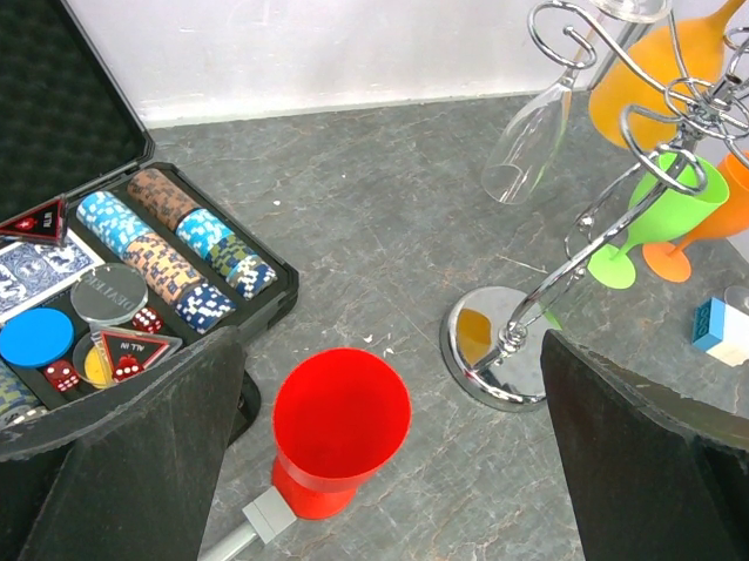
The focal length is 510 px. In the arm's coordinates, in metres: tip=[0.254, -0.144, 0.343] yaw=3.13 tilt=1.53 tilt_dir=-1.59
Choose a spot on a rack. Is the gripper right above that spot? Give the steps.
Rack: pixel (716, 115)
Where the gripper would land: (307, 545)
Offset right in the picture ≈ 0.198 m
Offset up in the picture ≈ 0.185 m
Picture right, in the arm's axes = (cos(yaw), sin(yaw)) = (cos(3.13), sin(3.13)) = (-1.000, 0.012)
Picture up, in the arm's axes = (-sin(yaw), cos(yaw)) = (-0.012, -1.000)
Move = offset right · picture right + offset up · picture up = 0.198 · (-1.000, 0.012) + 0.185 · (-0.012, -1.000) = (-0.200, -0.183) m
New position = tip + move = (0.254, -0.144) + (-0.200, -0.183) = (0.054, -0.327) m
Distance to move = √((-0.200)² + (-0.183)²) = 0.271 m
Lined up (within 0.02 m)? 0.271 ≥ 0.02, so no
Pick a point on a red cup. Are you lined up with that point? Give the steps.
Red cup: pixel (343, 399)
Where the gripper would land: (307, 545)
Offset right in the picture ≈ 0.007 m
Offset up in the picture ≈ 0.071 m
Picture right, in the arm's axes = (cos(yaw), sin(yaw)) = (cos(3.13), sin(3.13)) = (-1.000, 0.012)
Picture up, in the arm's axes = (-sin(yaw), cos(yaw)) = (-0.012, -1.000)
Move = offset right · picture right + offset up · picture up = 0.007 · (-1.000, 0.012) + 0.071 · (-0.012, -1.000) = (-0.008, -0.071) m
New position = tip + move = (0.254, -0.144) + (-0.008, -0.071) = (0.246, -0.215) m
Distance to move = √((-0.008)² + (-0.071)²) = 0.071 m
Lined up (within 0.02 m)? 0.071 ≥ 0.02, so no
